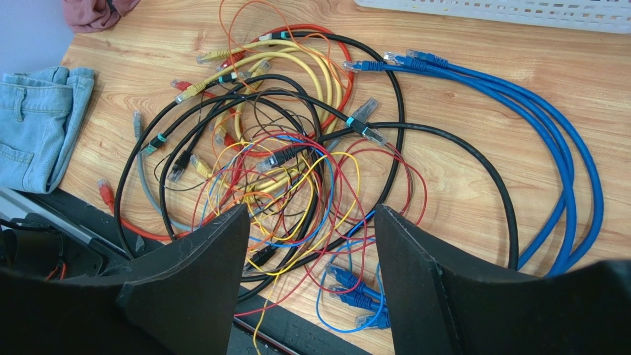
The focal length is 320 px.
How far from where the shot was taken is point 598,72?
0.915 feet

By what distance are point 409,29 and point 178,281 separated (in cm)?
36.9

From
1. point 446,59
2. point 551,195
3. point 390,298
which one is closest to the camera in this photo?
point 390,298

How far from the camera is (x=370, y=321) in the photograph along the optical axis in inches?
10.99

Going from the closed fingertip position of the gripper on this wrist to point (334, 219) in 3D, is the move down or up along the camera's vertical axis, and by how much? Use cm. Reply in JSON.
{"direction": "down", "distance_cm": 2.5}

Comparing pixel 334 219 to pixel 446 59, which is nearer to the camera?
pixel 334 219

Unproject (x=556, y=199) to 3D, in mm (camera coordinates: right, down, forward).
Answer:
(207, 19, 265)

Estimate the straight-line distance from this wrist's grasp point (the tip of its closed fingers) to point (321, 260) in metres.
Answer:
0.19

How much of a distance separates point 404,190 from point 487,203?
7.3 cm

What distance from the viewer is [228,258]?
0.11 meters

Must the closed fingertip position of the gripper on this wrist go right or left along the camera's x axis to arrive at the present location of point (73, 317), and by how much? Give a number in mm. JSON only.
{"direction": "left", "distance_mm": 34}

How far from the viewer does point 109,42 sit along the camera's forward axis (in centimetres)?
56.1

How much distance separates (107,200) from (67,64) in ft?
1.09

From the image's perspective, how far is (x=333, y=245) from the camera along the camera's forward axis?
31.6 centimetres

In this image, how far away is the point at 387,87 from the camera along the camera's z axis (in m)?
0.35

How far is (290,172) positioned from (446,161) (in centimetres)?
16.0

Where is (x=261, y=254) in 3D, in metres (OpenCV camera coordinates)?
(-0.053, 0.083, 0.336)

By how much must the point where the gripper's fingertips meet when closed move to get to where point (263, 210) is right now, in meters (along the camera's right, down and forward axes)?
(-0.050, 0.019, 0.185)

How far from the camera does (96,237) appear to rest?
0.45 metres

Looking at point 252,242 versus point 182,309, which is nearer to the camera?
point 182,309

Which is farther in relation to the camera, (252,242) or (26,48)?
(26,48)

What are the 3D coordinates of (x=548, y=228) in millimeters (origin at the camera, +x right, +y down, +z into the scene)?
(193, 42, 257)

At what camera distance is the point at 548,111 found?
0.921ft

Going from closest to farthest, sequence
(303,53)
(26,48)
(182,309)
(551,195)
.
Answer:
(182,309) < (551,195) < (303,53) < (26,48)

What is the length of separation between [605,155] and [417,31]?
21.1cm

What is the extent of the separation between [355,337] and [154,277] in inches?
10.56

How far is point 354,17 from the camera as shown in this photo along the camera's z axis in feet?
1.27
